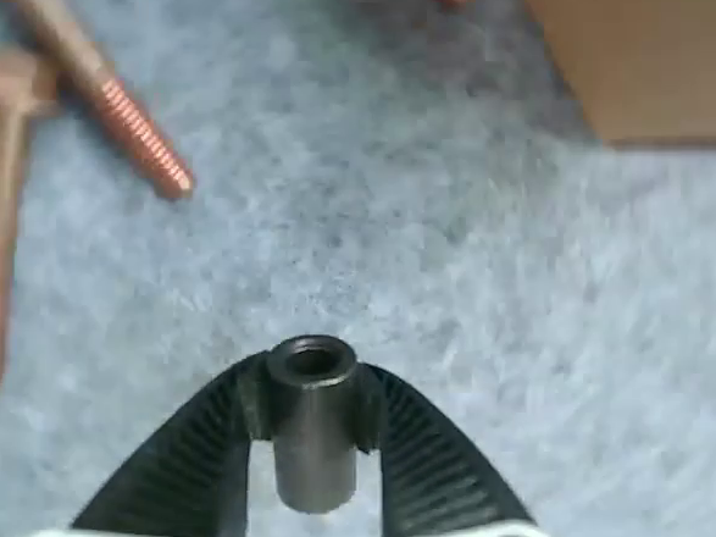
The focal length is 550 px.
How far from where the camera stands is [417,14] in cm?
13.3

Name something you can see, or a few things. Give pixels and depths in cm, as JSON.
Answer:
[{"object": "black sleeve", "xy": [314, 430], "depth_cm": 10.9}]

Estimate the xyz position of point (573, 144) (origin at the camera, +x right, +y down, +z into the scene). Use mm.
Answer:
(59, -34, 151)

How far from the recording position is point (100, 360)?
0.429ft

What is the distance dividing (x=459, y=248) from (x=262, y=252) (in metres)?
0.05

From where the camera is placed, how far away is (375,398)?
0.365 ft

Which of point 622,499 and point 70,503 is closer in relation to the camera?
point 70,503

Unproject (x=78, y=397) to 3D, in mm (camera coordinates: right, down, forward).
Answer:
(-65, 30, 131)

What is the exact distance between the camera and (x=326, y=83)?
0.13 metres

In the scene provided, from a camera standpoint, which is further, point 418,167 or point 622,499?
point 622,499

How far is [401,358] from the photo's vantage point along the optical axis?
0.15 metres

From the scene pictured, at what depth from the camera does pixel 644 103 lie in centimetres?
11.8

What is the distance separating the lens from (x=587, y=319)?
16.6cm

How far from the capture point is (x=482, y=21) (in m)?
0.14

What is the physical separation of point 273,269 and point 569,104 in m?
0.09

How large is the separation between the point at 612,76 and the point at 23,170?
0.409ft

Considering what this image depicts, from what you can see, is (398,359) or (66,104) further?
(398,359)

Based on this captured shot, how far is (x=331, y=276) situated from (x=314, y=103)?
0.04 m
